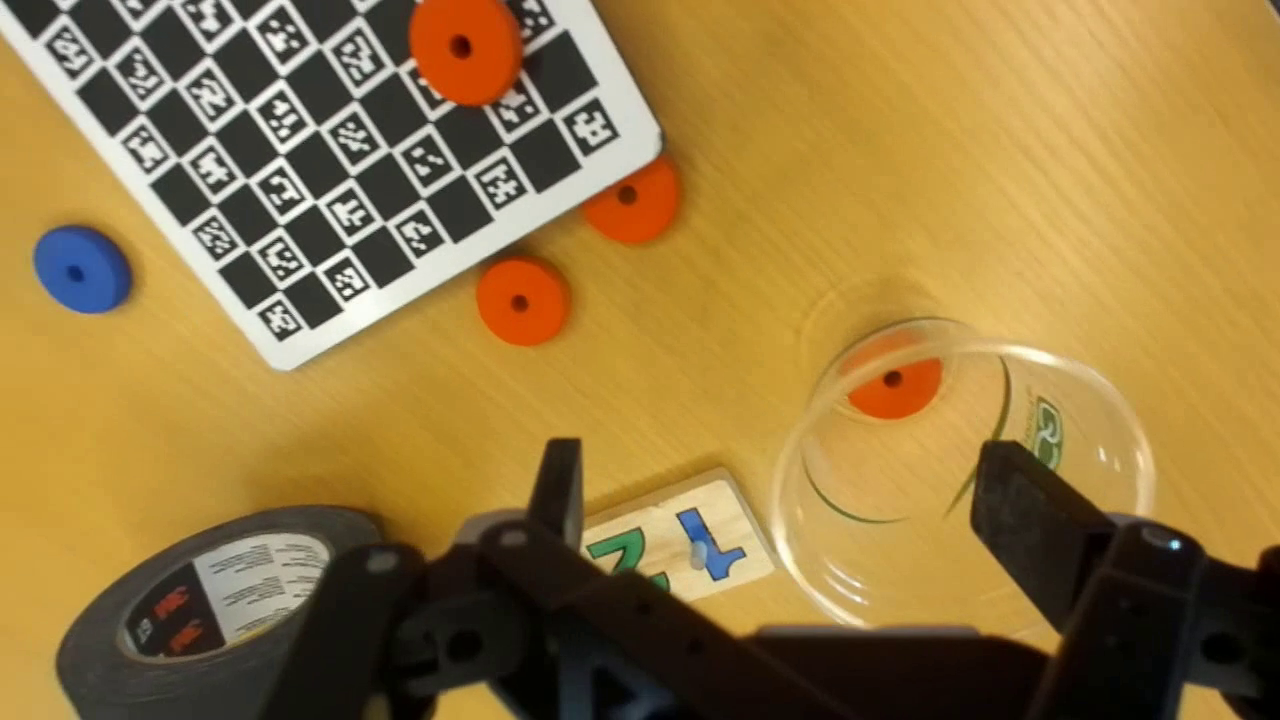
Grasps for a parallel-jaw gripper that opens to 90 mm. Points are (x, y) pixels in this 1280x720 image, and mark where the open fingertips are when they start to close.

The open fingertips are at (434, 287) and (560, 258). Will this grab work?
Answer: No

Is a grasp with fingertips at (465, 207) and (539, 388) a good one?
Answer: No

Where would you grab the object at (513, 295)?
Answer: [[472, 313], [587, 288]]

